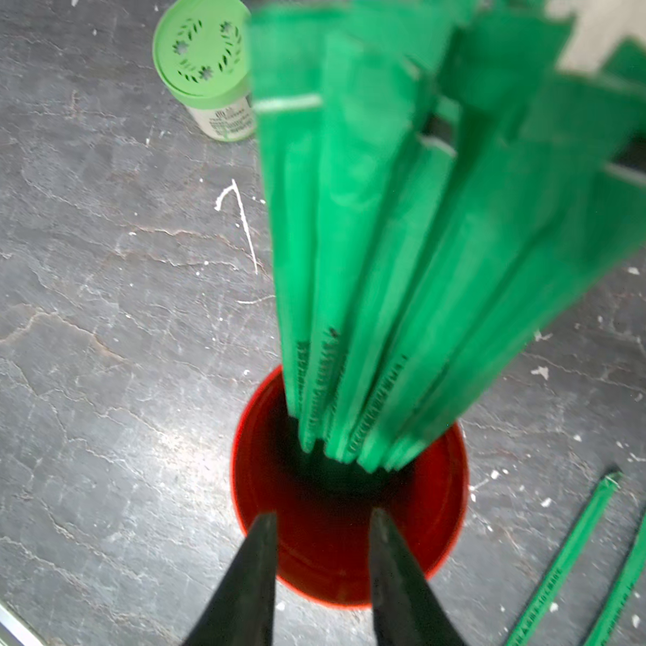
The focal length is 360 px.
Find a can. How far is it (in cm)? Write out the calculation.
Pixel: (448, 504)
Endpoints: (230, 462), (458, 536)
Span in the image = sqrt((458 - 230)^2 + (536 - 462)^2) = 240 px
True span ≈ 9.1 cm
Depth = focal length * true span / span in the image = 360 * 9.1 / 240 = 13.7 cm
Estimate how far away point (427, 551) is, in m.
0.077
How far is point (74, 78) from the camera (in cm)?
28.8
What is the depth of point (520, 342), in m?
0.082
